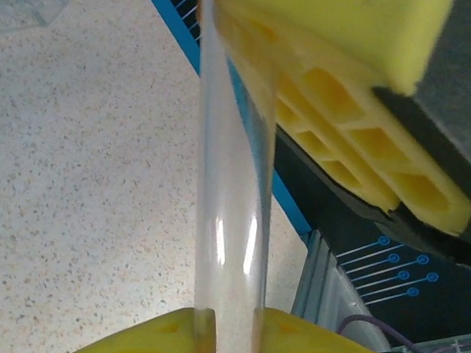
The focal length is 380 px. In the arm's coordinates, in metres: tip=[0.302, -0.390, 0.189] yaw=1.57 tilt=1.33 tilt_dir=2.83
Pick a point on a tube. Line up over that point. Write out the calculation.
Tube: pixel (235, 129)
Where the gripper would land: (224, 330)
Offset right in the picture: about -0.035 m, ignoring height (the point only appears right of the landing spot because of the viewpoint)
Offset up in the picture: about 0.020 m
Picture right, in the arm's axes = (cos(yaw), sin(yaw)) = (cos(1.57), sin(1.57)) = (0.001, 1.000)
Picture up, in the arm's axes = (-sin(yaw), cos(yaw)) = (-1.000, 0.001)
Move = offset right * picture right + offset up * picture up = -0.035 * (0.001, 1.000) + 0.020 * (-1.000, 0.001) = (-0.020, -0.035) m
Goal = tip + move = (0.302, -0.390) + (-0.020, -0.035) = (0.282, -0.425) m
Distance to move = sqrt((-0.020)^2 + (-0.035)^2) = 0.040 m
Already lined up (within 0.02 m)? 0.040 >= 0.02, so no
